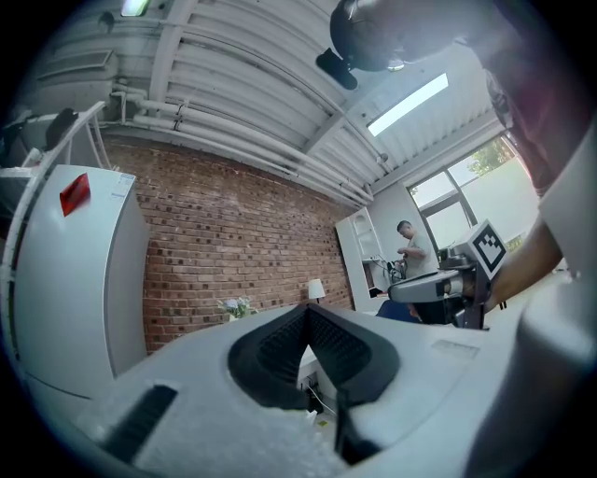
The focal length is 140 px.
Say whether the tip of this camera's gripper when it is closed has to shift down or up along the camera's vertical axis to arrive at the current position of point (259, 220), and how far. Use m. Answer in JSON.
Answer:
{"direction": "up", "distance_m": 0.232}

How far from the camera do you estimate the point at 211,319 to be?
0.821m

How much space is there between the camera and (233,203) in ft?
4.160

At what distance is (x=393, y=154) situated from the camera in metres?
2.033

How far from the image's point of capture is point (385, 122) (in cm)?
114.3

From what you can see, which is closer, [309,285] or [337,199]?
[309,285]

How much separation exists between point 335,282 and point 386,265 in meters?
0.851

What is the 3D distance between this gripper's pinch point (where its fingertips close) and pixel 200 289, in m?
1.094

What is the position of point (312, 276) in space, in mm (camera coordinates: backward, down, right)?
(-1538, 431, 117)

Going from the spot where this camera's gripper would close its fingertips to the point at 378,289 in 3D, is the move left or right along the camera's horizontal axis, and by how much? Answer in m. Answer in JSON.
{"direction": "right", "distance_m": 1.026}

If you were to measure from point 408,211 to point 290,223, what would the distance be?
2253 mm

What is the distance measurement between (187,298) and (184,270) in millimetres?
200

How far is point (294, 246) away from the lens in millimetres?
1546

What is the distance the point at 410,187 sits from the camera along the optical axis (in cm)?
241.7

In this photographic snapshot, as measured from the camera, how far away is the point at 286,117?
4.559 ft

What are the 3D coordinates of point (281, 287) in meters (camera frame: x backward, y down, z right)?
(-1.267, 0.457, -0.190)

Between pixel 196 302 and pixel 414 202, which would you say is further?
pixel 414 202

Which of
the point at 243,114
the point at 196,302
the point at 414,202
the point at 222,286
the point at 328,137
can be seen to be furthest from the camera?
the point at 414,202

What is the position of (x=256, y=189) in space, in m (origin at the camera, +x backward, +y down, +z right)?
(-1.497, -0.545, -0.512)

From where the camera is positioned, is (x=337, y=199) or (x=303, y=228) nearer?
(x=303, y=228)

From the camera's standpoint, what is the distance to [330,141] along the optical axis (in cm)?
177.0

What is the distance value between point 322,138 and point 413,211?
2.065m

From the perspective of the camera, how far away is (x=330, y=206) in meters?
2.353

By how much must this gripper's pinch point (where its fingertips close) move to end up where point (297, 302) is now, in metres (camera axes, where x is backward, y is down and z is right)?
(-1.196, 0.571, -0.051)

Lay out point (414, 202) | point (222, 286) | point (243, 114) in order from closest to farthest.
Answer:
1. point (222, 286)
2. point (243, 114)
3. point (414, 202)

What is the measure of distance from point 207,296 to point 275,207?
44.11 inches

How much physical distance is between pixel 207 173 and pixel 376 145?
2.388 metres
